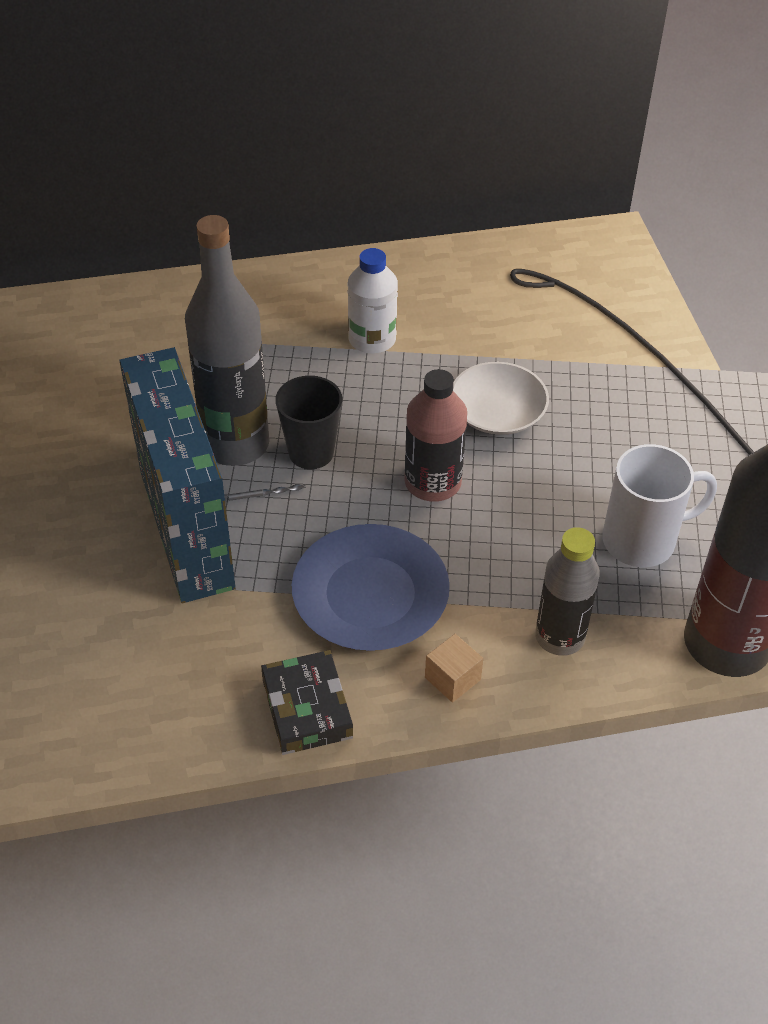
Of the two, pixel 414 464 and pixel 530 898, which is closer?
pixel 414 464

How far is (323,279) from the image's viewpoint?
1.698 m

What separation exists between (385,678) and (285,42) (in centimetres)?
75.4

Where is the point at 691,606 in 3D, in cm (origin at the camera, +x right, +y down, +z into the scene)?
(30.4, 9.3, 133.3)

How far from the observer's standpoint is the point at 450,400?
4.512ft

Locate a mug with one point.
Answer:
[647,520]

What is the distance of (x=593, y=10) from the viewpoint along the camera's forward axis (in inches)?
63.33

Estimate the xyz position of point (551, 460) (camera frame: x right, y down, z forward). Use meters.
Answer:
(0.187, -0.057, 1.503)

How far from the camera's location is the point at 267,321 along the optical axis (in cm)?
164.6

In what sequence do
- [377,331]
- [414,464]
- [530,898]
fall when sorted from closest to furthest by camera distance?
[414,464], [377,331], [530,898]

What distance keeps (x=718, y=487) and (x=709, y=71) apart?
197.9 cm

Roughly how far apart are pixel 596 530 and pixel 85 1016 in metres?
0.917

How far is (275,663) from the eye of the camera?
4.241 feet

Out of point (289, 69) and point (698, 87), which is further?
point (698, 87)

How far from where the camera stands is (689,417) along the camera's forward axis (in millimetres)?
1549

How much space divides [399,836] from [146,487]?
0.709 meters

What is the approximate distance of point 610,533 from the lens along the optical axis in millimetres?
1402

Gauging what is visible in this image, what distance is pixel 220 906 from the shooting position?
182.0 cm

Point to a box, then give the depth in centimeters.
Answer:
(179,474), 125.3 centimeters
